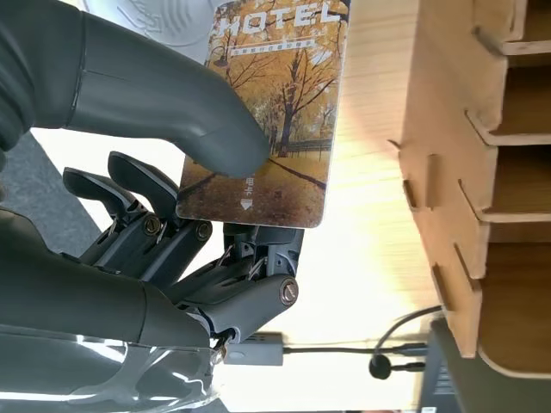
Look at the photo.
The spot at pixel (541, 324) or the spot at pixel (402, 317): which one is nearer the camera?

spot at pixel (541, 324)

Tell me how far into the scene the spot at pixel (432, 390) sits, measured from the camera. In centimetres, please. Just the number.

45.2

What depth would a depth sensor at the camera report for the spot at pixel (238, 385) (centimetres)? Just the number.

47.3

